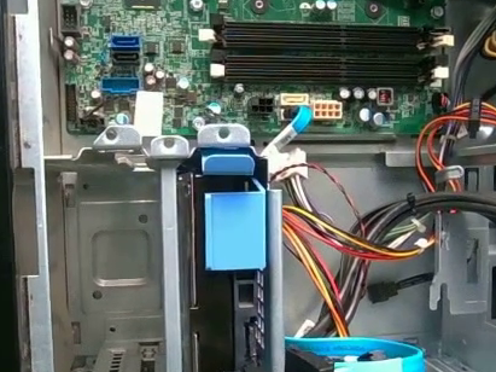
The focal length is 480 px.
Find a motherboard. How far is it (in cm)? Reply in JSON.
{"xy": [202, 19], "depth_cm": 29.2}
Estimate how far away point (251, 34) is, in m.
0.291
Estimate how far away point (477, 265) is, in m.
0.280
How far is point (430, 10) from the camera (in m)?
0.310
